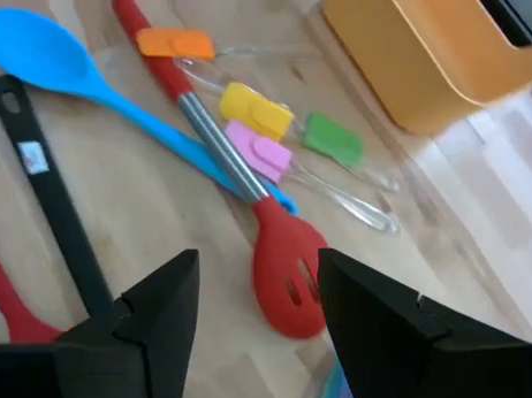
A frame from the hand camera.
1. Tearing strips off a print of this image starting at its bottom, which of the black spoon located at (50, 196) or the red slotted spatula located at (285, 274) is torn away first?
the red slotted spatula
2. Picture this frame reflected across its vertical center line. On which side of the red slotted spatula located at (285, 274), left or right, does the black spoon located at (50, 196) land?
right
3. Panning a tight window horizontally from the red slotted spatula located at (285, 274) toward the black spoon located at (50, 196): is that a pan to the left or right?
left
